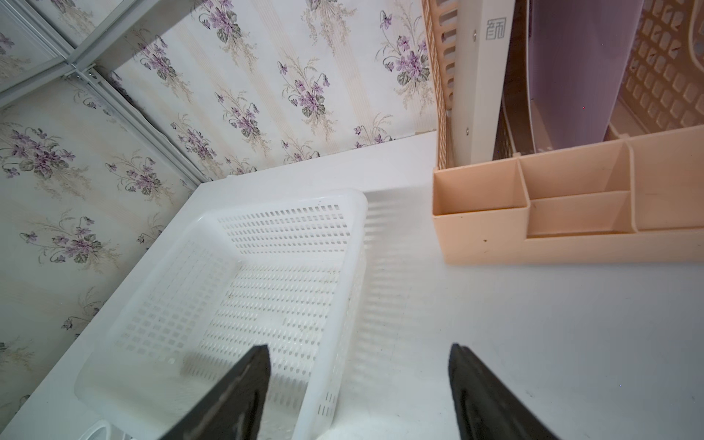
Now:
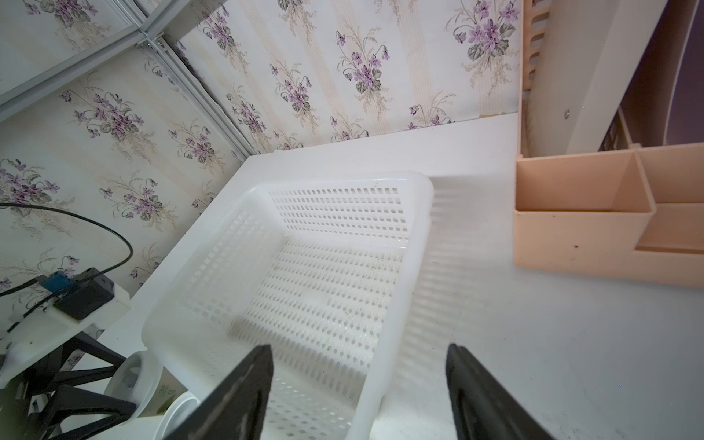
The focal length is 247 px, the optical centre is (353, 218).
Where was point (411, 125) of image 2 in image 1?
[358, 144]
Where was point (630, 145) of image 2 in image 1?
[514, 154]
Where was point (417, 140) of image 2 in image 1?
[362, 158]
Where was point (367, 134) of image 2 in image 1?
[318, 155]
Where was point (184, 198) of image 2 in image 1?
[128, 234]
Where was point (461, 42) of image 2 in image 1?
[390, 70]
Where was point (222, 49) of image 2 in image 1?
[162, 79]
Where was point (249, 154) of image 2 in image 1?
[200, 182]
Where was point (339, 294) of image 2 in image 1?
[294, 312]
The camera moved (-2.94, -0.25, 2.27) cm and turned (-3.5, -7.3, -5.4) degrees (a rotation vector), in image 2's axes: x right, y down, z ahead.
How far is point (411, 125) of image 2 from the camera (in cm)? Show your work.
In image 1: (358, 144)
Lens distortion: small, but non-square pixels can throw off triangulation
Estimated depth ≈ 57.2 cm
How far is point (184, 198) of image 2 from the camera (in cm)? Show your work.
In image 1: (128, 234)
Lens distortion: small
With the camera's turn undone = (128, 234) rotated by (3.5, 7.3, 5.4) degrees = (180, 200)
Disparity in x = 180 − 184 = -4 px, too small to triangulate
Estimated depth ≈ 74.7 cm
